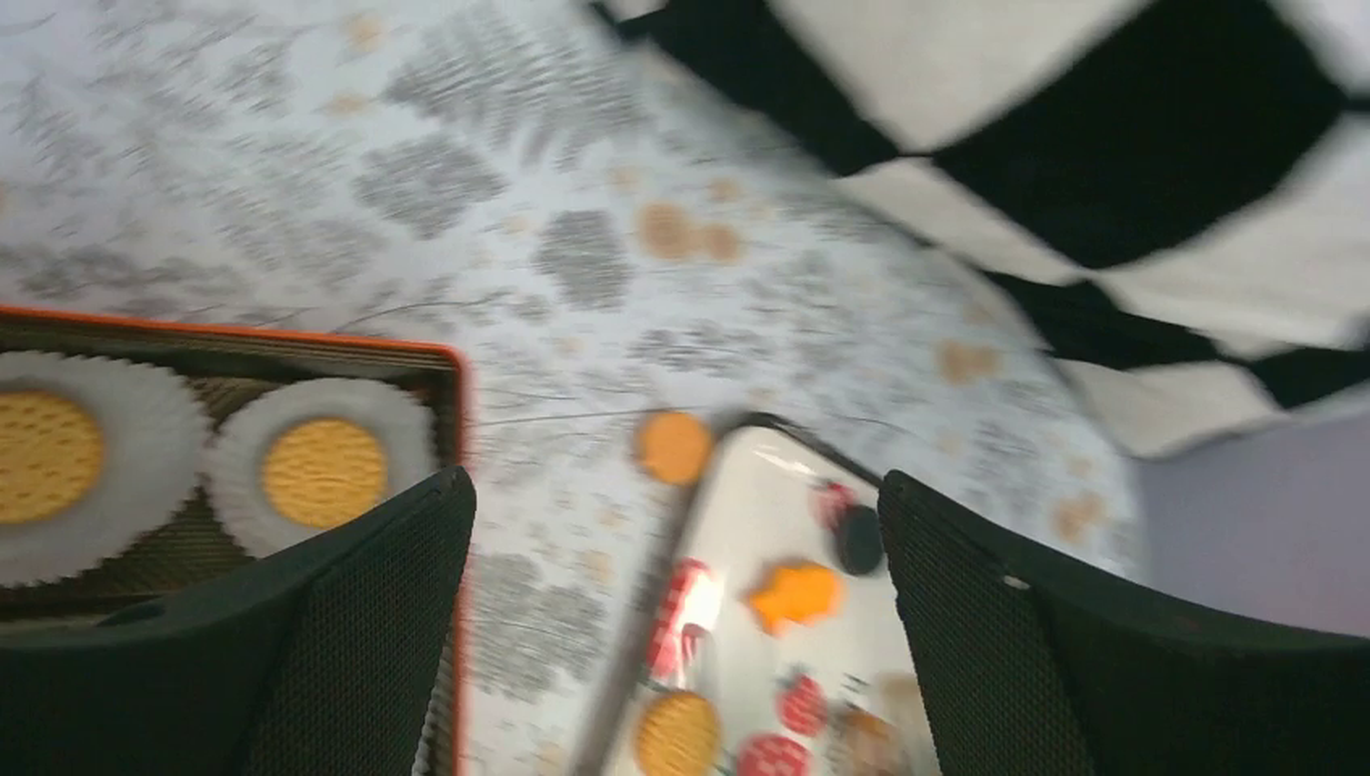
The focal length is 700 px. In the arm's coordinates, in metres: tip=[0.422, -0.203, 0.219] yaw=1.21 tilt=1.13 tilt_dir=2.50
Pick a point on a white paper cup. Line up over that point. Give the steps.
White paper cup: at (139, 403)
Where the gripper would land: (452, 504)
Offset right in the image ≈ -0.126 m
Offset up in the image ≈ 0.038 m
Image right, in the arm's axes = (cos(yaw), sin(yaw)) = (cos(1.21), sin(1.21)) = (0.353, 0.936)
Image up, in the arm's axes = (-sin(yaw), cos(yaw)) = (-0.936, 0.353)
Move = offset right × image right + offset up × image up = -0.126 × (0.353, 0.936) + 0.038 × (-0.936, 0.353) = (-0.080, -0.105) m
Target = tip + move = (0.422, -0.203) + (-0.080, -0.105) = (0.342, -0.308) m
Distance to move = √((-0.080)² + (-0.105)²) = 0.132 m
Already lined up (within 0.02 m)? 0.132 ≥ 0.02, so no
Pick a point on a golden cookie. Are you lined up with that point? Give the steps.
Golden cookie: at (49, 432)
Where the gripper would land: (452, 504)
Offset right in the image ≈ -0.151 m
Offset up in the image ≈ 0.023 m
Image right, in the arm's axes = (cos(yaw), sin(yaw)) = (cos(1.21), sin(1.21)) = (0.353, 0.936)
Image up, in the arm's axes = (-sin(yaw), cos(yaw)) = (-0.936, 0.353)
Move = offset right × image right + offset up × image up = -0.151 × (0.353, 0.936) + 0.023 × (-0.936, 0.353) = (-0.075, -0.133) m
Target = tip + move = (0.422, -0.203) + (-0.075, -0.133) = (0.347, -0.336) m
Distance to move = √((-0.075)² + (-0.133)²) = 0.153 m
Lined up (within 0.02 m)? 0.153 ≥ 0.02, so no
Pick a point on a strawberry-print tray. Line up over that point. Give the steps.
Strawberry-print tray: at (792, 686)
Where the gripper would land: (452, 504)
Offset right in the image ≈ 0.205 m
Offset up in the image ≈ -0.107 m
Image right, in the arm's axes = (cos(yaw), sin(yaw)) = (cos(1.21), sin(1.21)) = (0.353, 0.936)
Image up, in the arm's axes = (-sin(yaw), cos(yaw)) = (-0.936, 0.353)
Move = offset right × image right + offset up × image up = 0.205 × (0.353, 0.936) + (-0.107) × (-0.936, 0.353) = (0.173, 0.154) m
Target = tip + move = (0.422, -0.203) + (0.173, 0.154) = (0.595, -0.049) m
Distance to move = √(0.173² + 0.154²) = 0.232 m
Already lined up (within 0.02 m)? 0.232 ≥ 0.02, so no
